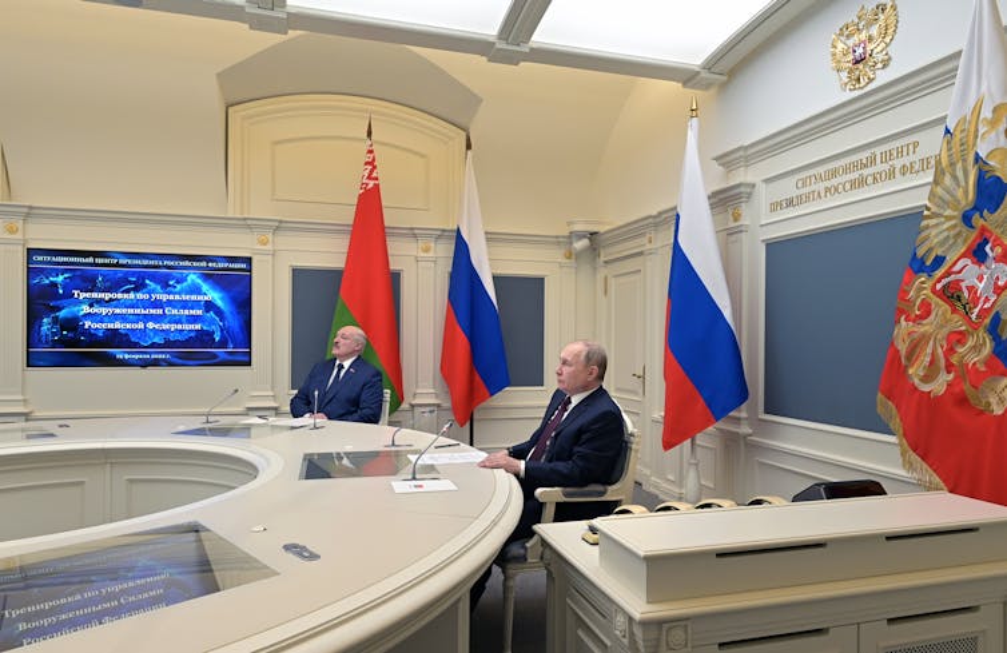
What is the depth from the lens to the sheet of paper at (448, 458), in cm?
252.7
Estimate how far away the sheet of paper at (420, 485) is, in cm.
200.5
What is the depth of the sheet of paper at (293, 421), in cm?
340.3
